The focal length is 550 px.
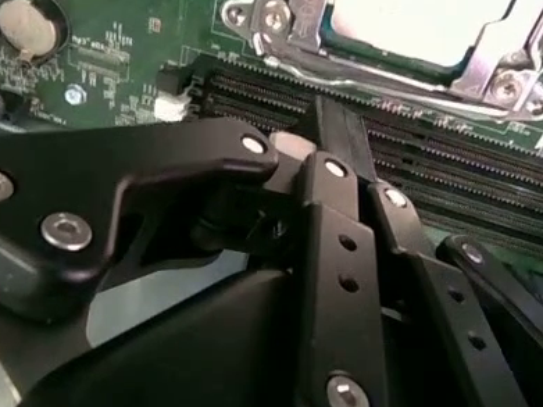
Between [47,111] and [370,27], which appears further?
[47,111]

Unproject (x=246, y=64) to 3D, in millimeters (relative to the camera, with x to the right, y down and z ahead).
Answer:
(-8, -45, 175)

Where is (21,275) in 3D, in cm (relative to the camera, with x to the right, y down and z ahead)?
(-3.1, 0.9, 7.0)

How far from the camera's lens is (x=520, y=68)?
0.151 meters

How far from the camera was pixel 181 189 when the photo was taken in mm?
101

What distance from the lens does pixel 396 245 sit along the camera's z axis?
0.360ft

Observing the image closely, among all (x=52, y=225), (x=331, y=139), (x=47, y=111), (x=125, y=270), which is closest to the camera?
(x=52, y=225)

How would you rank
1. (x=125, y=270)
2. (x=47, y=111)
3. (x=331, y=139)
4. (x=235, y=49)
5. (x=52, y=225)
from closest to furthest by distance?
(x=52, y=225)
(x=125, y=270)
(x=331, y=139)
(x=235, y=49)
(x=47, y=111)

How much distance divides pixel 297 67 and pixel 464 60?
49 millimetres

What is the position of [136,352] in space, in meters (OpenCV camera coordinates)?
(-0.016, 0.018, 0.069)

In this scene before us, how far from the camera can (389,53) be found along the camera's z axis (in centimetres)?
15.6

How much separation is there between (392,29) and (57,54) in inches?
4.53

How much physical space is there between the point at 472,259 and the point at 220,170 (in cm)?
5.9

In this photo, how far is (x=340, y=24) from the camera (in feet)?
0.497

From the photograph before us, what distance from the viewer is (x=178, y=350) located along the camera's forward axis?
2.82 inches

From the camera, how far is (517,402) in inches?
3.07

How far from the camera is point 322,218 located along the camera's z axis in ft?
0.321

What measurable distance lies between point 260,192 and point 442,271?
3.8 centimetres

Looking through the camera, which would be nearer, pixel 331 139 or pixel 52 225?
pixel 52 225

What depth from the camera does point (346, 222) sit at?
0.101 m

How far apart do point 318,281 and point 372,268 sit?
0.048ft

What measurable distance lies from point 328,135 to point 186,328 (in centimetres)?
7.7

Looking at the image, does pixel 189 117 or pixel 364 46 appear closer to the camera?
pixel 364 46
